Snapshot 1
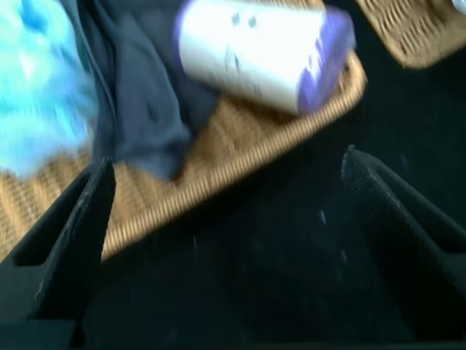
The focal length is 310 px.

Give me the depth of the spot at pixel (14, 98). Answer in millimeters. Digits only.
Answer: 172
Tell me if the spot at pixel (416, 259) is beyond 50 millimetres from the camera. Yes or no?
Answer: yes
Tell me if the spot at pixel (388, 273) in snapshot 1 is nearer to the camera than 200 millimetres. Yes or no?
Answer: yes
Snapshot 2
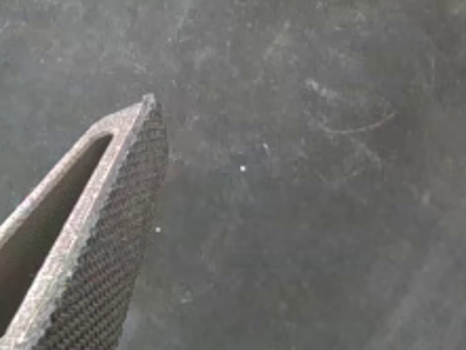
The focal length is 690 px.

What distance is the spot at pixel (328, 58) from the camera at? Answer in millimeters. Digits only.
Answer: 275
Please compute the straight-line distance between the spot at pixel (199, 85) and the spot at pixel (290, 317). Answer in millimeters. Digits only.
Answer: 104
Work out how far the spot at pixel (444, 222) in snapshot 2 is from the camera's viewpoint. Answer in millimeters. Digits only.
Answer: 257
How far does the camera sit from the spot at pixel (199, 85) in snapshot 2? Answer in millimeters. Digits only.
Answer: 297
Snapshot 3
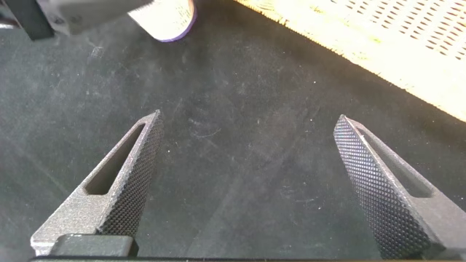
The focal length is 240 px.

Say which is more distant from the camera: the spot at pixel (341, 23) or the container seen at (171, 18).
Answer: container seen at (171, 18)
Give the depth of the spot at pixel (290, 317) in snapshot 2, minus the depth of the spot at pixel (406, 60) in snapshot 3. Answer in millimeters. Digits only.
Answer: 98
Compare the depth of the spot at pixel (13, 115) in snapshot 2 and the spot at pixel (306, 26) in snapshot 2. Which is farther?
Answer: spot at pixel (13, 115) in snapshot 2
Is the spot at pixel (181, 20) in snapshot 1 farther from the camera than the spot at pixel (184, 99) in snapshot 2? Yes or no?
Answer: no
